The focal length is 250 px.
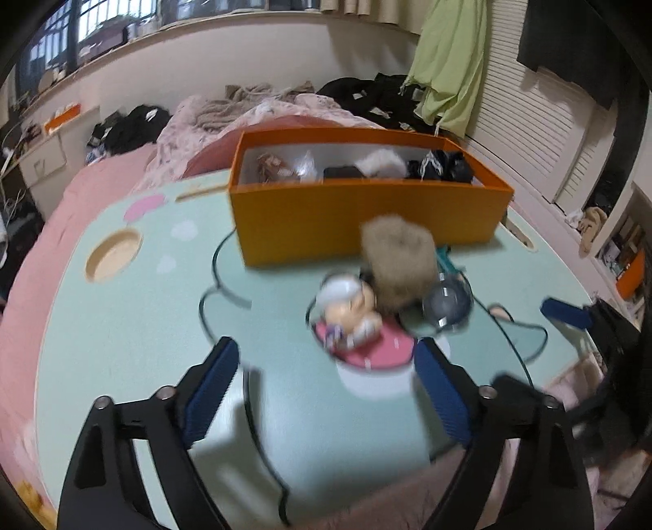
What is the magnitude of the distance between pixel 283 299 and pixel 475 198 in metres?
0.169

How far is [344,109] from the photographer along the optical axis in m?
1.007

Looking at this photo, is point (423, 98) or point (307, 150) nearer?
point (307, 150)

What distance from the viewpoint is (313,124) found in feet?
1.284

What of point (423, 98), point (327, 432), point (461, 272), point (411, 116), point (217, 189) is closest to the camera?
point (327, 432)

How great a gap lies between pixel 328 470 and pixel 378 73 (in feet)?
5.096

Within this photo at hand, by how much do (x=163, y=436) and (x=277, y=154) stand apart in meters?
0.246

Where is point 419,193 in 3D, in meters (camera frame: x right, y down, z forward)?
(0.065, -0.055, 0.157)

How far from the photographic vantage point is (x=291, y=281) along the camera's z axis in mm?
178

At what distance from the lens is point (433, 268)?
12.9 centimetres

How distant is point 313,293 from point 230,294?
59 mm

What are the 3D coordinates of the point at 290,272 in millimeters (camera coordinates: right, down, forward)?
(-25, 0, 184)

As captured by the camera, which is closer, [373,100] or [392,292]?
[392,292]

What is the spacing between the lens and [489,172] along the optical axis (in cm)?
19.8

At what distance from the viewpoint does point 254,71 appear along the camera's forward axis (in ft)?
3.016

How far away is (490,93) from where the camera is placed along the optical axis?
0.671 m

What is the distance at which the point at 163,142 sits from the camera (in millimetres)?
689

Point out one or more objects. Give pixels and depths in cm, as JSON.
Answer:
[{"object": "brown furry toy", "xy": [397, 261], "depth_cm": 13.0}, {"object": "shiny metal funnel", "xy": [446, 306], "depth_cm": 15.0}, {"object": "small pale doll", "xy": [350, 309], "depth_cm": 13.2}, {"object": "orange box", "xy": [366, 215], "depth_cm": 16.4}]
